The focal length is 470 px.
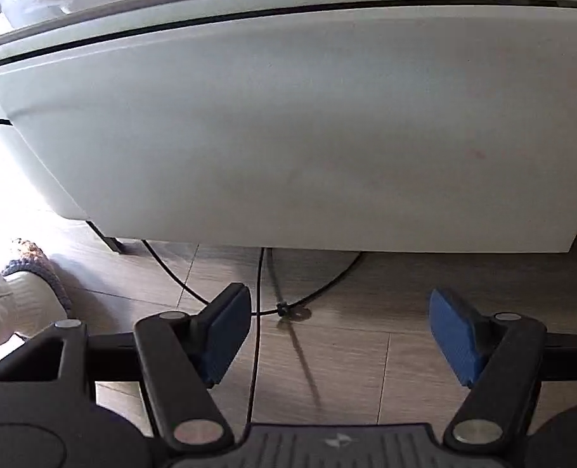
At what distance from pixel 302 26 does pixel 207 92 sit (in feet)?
0.257

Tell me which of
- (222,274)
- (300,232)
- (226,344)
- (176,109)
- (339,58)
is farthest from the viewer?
(222,274)

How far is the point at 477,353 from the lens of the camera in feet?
0.297

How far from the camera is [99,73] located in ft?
0.893

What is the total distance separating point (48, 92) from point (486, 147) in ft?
0.980

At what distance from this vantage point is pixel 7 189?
0.835 m

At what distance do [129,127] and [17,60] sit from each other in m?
0.104

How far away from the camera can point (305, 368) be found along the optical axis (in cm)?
49.6

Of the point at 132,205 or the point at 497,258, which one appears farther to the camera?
the point at 497,258

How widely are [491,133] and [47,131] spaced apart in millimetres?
325

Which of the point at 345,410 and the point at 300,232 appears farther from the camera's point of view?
the point at 345,410

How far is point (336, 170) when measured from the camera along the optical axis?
1.010ft

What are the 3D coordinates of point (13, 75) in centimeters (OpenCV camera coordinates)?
(-20.5, -10.8, 29.1)

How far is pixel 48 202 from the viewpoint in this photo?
0.458m

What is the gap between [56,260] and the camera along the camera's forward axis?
0.683m

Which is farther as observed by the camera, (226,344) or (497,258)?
(497,258)

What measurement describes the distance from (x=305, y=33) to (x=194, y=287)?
428 millimetres

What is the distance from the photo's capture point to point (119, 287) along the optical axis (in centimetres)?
62.5

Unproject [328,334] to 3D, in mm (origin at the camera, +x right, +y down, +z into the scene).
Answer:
(42, 110, 512)

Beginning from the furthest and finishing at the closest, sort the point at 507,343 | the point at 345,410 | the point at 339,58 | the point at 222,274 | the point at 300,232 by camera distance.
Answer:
1. the point at 222,274
2. the point at 345,410
3. the point at 300,232
4. the point at 339,58
5. the point at 507,343

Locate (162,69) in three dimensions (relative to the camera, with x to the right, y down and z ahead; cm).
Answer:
(-7.6, -9.5, 26.0)

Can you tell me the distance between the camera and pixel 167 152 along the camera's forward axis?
1.076 feet

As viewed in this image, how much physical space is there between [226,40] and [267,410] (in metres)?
0.379
